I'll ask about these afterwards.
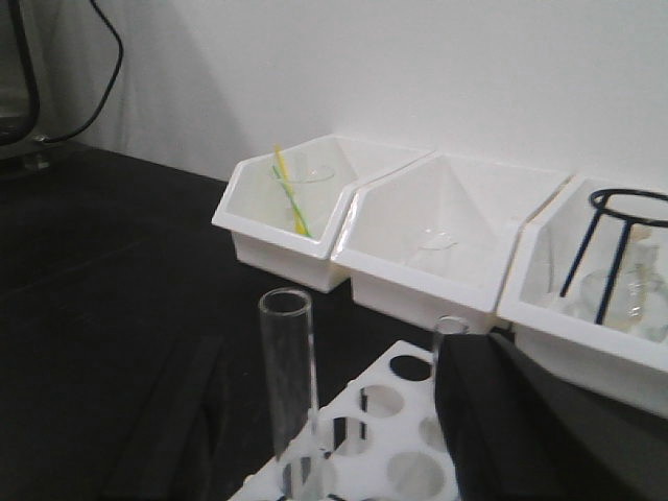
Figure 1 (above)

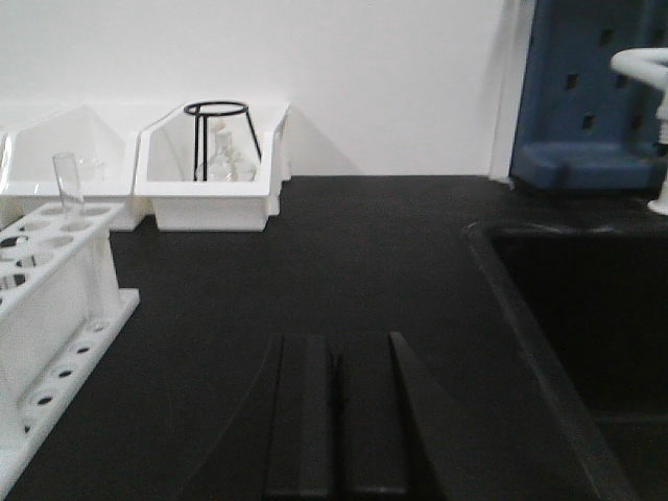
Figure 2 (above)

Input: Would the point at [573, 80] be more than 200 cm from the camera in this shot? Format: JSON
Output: {"result": false}
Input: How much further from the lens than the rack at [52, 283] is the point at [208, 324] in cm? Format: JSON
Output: {"result_cm": 8.7}
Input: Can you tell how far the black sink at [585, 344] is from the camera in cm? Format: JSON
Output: {"result_cm": 68.4}
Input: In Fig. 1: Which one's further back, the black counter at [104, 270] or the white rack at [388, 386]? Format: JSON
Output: {"result": "black counter"}
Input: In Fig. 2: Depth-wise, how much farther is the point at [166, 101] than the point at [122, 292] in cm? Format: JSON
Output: {"result_cm": 30.1}
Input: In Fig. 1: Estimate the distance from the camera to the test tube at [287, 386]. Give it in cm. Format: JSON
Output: {"result_cm": 16.7}
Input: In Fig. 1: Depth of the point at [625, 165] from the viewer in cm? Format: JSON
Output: {"result_cm": 53.8}
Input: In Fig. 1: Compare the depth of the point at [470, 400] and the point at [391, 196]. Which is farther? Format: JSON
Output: {"result": "point at [391, 196]"}
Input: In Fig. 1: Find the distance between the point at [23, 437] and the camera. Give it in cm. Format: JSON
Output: {"result_cm": 37.4}
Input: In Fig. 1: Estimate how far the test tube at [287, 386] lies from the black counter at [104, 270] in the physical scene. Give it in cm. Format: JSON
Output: {"result_cm": 52.2}
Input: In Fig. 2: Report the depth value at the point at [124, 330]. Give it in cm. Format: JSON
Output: {"result_cm": 44.9}
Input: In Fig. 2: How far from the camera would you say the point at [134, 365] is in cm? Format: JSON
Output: {"result_cm": 40.5}
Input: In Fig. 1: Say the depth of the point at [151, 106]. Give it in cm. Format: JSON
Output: {"result_cm": 94.3}
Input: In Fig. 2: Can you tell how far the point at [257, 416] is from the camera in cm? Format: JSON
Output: {"result_cm": 8.6}
